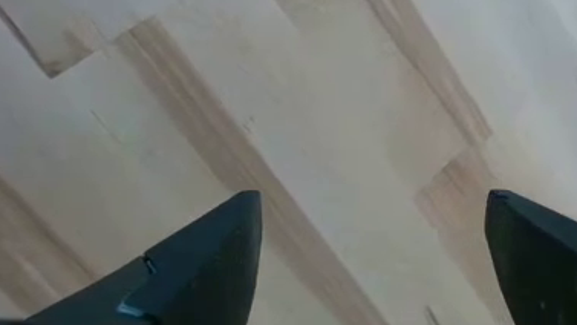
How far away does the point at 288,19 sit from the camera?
0.687ft

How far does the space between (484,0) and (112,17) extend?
0.173 metres

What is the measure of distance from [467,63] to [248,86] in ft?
0.361

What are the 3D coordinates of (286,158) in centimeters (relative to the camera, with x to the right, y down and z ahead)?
(0.0, -0.2, 21.1)

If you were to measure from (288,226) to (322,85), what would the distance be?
0.062m

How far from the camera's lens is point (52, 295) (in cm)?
18.8

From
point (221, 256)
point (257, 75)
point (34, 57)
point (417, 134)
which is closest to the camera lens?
point (221, 256)

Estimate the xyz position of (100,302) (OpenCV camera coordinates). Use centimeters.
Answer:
(-2.3, 1.7, 6.5)

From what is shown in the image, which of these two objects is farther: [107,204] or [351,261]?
[351,261]

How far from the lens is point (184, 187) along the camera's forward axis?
200mm

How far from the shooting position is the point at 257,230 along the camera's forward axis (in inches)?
4.06

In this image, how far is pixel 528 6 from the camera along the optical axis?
24.5cm

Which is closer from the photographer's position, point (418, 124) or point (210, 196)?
point (210, 196)

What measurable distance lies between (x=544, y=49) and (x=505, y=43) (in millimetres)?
26

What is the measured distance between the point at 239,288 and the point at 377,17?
0.540ft

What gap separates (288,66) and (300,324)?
109mm

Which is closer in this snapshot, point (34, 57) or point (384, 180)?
point (34, 57)

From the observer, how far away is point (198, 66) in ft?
0.655

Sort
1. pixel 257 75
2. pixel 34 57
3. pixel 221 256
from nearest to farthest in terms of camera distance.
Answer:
pixel 221 256 → pixel 34 57 → pixel 257 75

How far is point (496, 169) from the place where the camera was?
9.54 inches

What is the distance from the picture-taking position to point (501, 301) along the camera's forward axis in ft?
0.805

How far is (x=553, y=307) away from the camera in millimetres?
78

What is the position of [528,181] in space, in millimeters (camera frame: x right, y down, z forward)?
(125, 10, 248)
